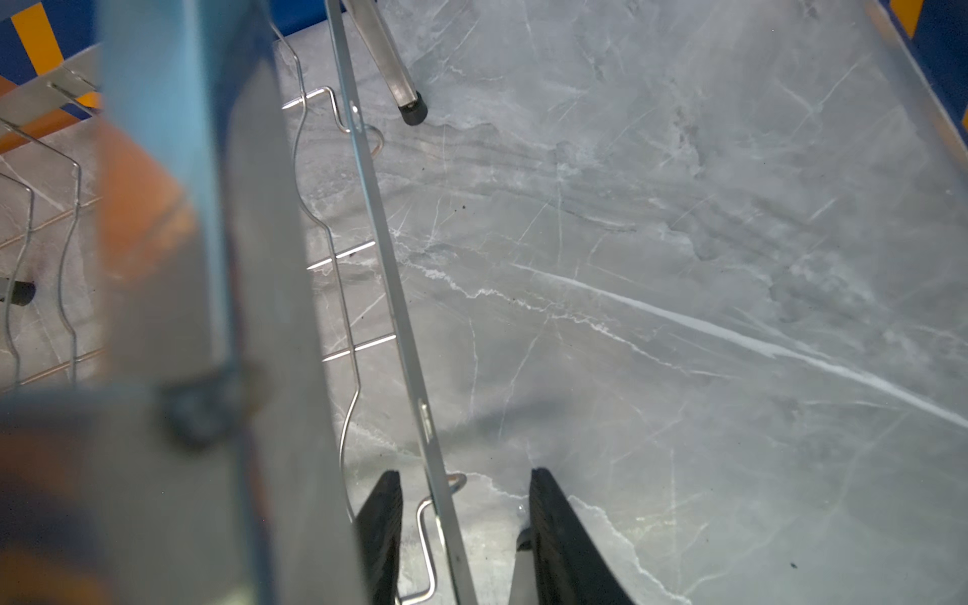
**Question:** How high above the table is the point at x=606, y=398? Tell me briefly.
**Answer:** Its height is 0 millimetres.

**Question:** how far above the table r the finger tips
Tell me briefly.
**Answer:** I'd estimate 73 millimetres.

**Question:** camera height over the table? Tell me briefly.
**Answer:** The camera is at 175 millimetres.

